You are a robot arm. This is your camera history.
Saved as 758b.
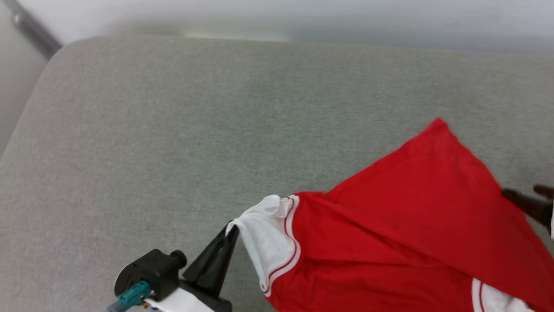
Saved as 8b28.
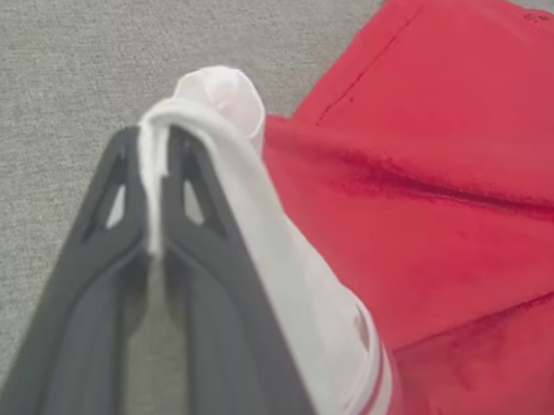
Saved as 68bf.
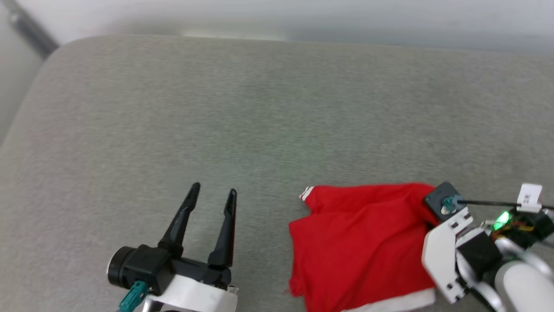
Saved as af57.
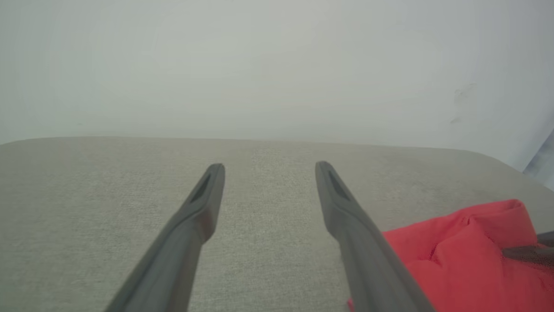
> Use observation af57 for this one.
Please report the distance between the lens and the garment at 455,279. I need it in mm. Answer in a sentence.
It's about 226 mm away.
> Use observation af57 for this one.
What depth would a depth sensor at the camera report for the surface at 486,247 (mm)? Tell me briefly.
247 mm.
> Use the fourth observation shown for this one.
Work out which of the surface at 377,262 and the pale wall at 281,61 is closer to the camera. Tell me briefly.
Should be the surface at 377,262.
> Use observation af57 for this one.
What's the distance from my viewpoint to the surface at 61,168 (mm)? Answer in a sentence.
I'd say 311 mm.
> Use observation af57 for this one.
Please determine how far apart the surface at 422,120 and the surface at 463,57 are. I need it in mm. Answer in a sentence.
That's roughly 209 mm.
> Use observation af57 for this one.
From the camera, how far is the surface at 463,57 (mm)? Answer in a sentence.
The depth is 644 mm.
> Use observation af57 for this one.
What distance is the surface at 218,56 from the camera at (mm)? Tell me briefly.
552 mm from the camera.
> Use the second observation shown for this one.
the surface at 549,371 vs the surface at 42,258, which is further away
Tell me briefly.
The surface at 549,371, by depth.
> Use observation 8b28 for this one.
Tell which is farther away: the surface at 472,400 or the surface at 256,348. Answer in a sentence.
The surface at 472,400 lies farther out.
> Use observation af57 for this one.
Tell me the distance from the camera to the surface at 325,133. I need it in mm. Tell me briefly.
710 mm or so.
